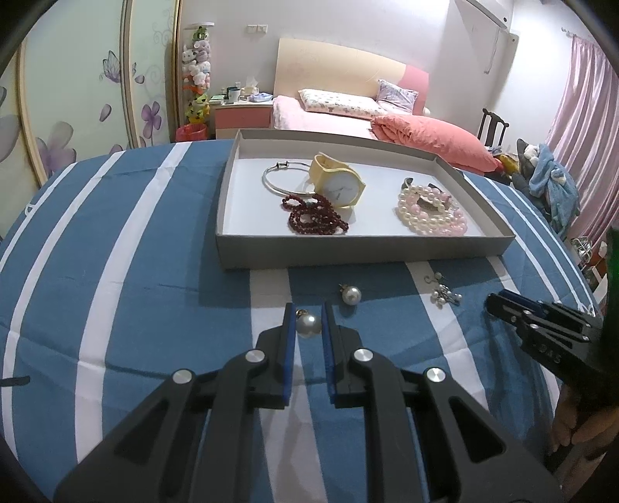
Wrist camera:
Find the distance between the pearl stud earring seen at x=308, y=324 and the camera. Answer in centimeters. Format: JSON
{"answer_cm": 11.1}

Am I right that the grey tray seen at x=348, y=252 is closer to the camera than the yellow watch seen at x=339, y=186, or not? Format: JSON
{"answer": true}

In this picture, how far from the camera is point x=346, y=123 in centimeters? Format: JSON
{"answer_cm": 137.7}

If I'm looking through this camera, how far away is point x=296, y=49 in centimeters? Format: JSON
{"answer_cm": 138.0}

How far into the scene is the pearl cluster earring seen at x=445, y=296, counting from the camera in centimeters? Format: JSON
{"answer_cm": 17.1}

